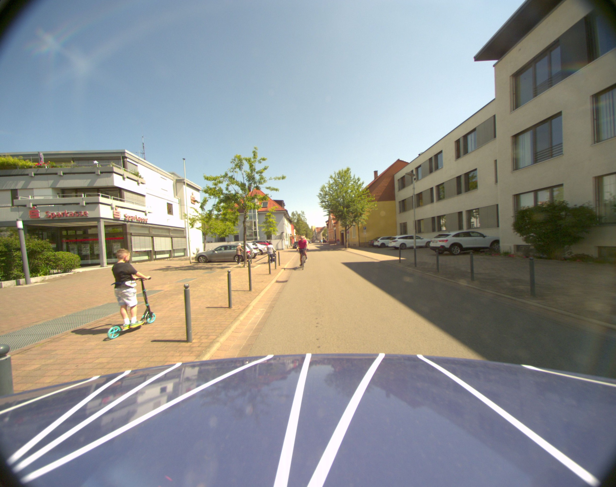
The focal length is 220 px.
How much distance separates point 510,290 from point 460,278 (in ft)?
6.05

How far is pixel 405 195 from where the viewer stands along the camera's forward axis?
30.5 metres

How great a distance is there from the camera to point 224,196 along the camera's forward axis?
500 inches

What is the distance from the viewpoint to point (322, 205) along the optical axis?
33855 mm

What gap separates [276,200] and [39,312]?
39.9m

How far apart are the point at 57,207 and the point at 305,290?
18898 mm

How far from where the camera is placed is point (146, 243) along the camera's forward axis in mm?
19283

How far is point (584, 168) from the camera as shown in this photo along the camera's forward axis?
29.3 ft

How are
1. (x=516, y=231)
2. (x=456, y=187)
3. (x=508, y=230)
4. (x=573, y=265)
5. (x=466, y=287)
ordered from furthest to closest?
(x=456, y=187) → (x=508, y=230) → (x=516, y=231) → (x=573, y=265) → (x=466, y=287)

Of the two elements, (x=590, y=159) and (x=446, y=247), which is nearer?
(x=590, y=159)

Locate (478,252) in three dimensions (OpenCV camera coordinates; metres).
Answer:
(12.08, 0.49, 15.40)

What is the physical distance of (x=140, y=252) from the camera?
19.1 meters

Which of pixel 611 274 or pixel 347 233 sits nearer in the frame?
pixel 611 274

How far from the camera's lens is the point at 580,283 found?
6230 mm

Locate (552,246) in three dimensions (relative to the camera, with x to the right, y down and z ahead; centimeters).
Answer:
(1038, 4, 923)

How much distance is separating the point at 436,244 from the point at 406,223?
2053 cm

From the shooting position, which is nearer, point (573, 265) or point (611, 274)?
point (611, 274)

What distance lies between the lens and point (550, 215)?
879 centimetres

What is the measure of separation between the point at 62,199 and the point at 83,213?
201 inches

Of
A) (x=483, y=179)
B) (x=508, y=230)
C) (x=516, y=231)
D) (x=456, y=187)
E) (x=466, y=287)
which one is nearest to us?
(x=466, y=287)

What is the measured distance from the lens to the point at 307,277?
32.7ft

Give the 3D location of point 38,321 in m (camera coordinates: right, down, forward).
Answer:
(-6.24, 1.73, 4.99)

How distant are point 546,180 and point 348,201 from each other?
734 inches
